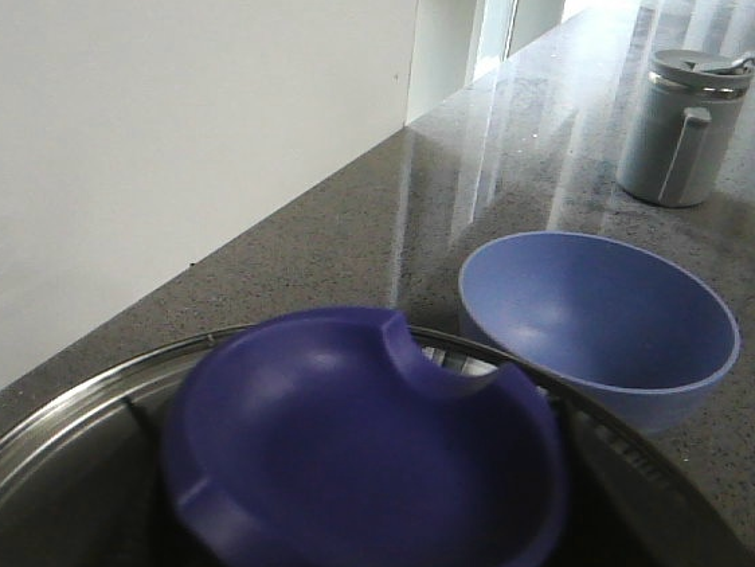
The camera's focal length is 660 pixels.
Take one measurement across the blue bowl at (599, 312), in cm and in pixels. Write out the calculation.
Actual size ≈ 14.6 cm
Edges: (477, 250), (719, 380)
Apparent size = √((719 − 477)² + (380 − 250)²) = 275 px
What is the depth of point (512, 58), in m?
1.00
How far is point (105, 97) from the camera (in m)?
0.36
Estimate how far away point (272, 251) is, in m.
0.51
